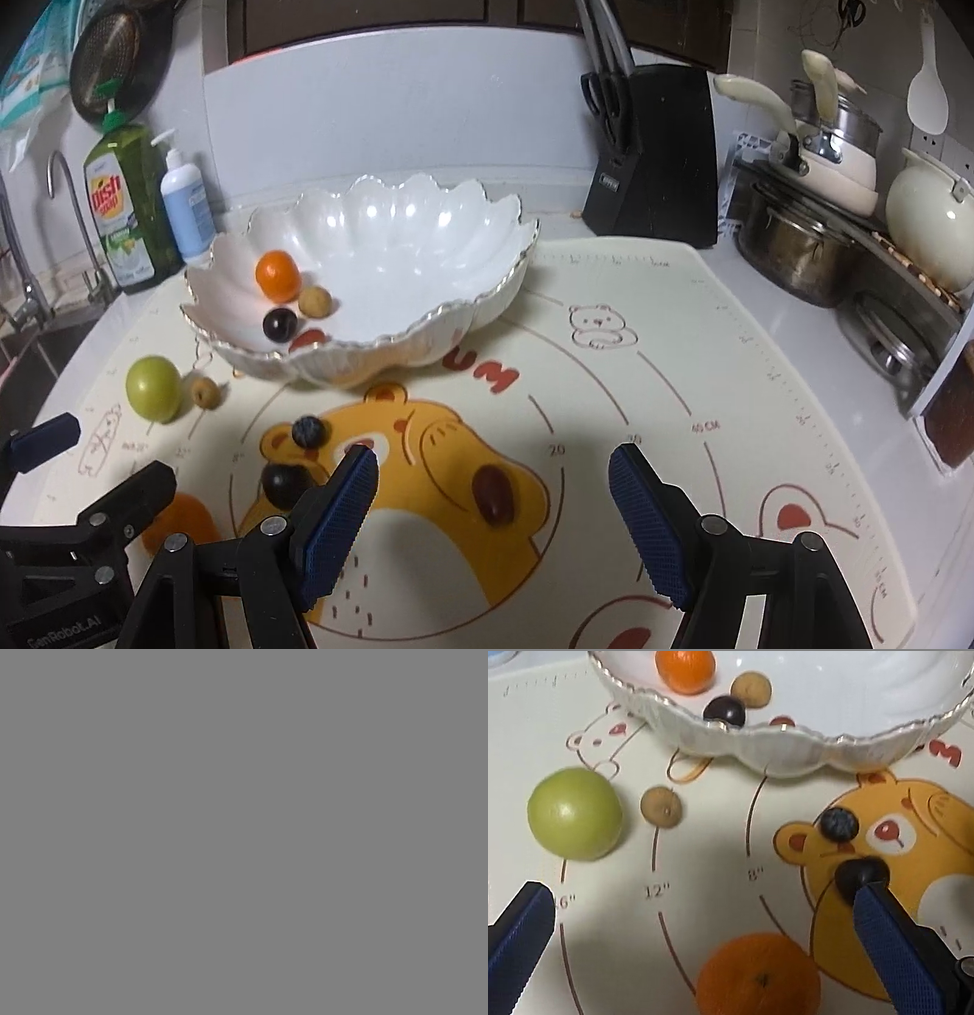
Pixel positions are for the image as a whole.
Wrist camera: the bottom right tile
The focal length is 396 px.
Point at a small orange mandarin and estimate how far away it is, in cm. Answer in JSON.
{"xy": [685, 663], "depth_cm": 26.7}
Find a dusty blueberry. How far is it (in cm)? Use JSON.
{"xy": [839, 823], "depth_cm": 19.8}
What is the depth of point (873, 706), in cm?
28.1
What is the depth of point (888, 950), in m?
0.084
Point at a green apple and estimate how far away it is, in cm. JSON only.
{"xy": [575, 814], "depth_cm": 17.6}
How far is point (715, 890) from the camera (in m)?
0.188
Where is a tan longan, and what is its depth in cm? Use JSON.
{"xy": [751, 689], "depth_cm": 26.4}
